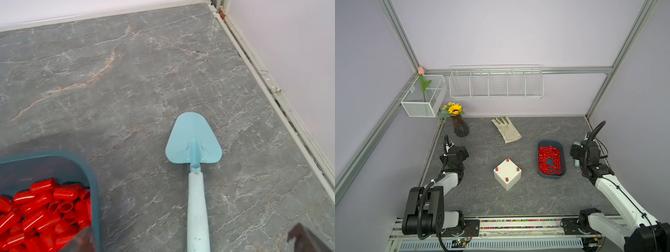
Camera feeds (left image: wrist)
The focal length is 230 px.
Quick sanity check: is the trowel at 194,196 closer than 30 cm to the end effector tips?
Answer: Yes.
